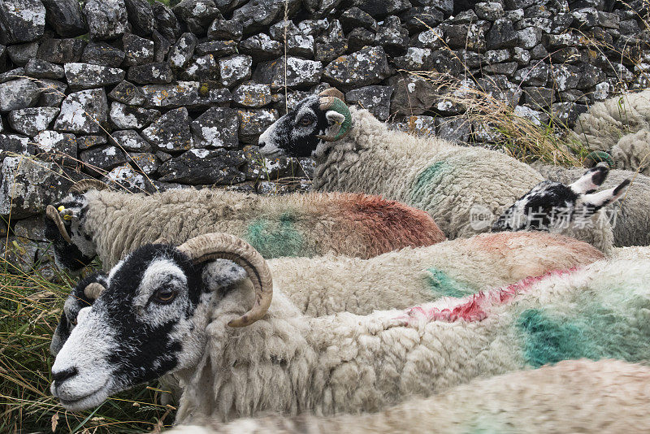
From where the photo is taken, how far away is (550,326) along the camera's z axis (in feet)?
6.17

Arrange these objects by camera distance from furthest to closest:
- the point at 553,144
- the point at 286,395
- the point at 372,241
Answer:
the point at 553,144, the point at 372,241, the point at 286,395

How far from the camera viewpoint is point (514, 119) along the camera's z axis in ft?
19.5

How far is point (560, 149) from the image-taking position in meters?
5.50

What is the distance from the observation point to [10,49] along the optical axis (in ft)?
17.0

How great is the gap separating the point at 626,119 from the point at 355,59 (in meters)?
3.05

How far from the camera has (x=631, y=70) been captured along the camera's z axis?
7996mm

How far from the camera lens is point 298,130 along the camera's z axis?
4.72 m

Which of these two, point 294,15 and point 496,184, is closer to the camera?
point 496,184

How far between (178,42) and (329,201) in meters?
3.29

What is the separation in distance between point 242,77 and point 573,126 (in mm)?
4393

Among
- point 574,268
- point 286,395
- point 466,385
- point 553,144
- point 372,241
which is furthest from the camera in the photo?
point 553,144

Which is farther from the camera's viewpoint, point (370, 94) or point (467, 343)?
point (370, 94)

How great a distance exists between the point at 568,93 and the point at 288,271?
6149 millimetres

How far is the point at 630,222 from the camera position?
4.49 metres

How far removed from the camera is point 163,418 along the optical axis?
102 inches

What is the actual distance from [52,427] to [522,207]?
2983mm

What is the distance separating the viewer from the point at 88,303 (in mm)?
2508

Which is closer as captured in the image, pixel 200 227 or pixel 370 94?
pixel 200 227

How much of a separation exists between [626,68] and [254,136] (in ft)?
18.6

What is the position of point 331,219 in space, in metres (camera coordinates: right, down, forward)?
(0.04, 0.01, 3.25)

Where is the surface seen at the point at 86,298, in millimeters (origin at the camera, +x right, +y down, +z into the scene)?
(-1115, 382, 2531)

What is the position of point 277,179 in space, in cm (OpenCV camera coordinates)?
(-51, -40, 579)
